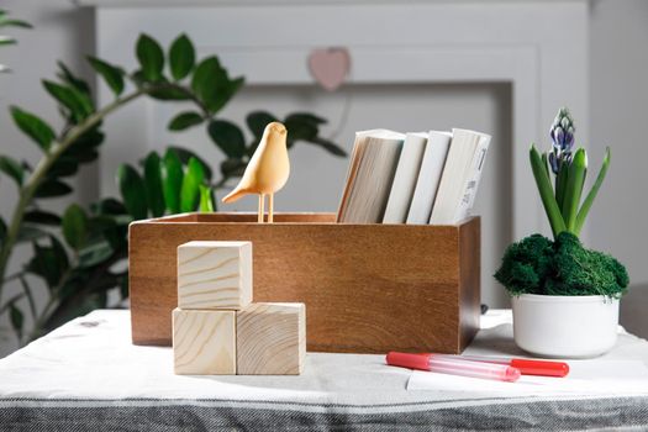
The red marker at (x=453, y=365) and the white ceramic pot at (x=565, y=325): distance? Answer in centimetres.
The distance is about 13.0 cm.
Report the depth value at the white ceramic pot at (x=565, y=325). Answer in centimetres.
Somewhere near 144.6 cm.
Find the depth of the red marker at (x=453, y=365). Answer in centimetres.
Approximately 139.4 cm.
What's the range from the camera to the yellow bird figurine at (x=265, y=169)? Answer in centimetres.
I'd estimate 152.9 cm.
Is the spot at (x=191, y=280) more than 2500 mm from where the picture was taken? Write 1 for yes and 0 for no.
0
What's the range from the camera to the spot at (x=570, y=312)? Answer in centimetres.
That's 144.4 cm.
